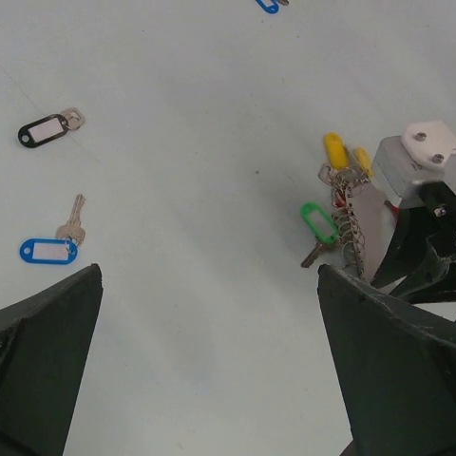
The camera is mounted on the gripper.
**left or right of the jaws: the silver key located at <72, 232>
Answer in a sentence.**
That's left.

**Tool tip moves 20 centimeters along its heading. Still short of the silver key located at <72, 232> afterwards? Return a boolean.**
false

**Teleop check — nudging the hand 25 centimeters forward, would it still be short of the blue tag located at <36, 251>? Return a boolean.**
false

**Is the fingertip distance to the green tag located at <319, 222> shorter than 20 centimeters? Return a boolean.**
false

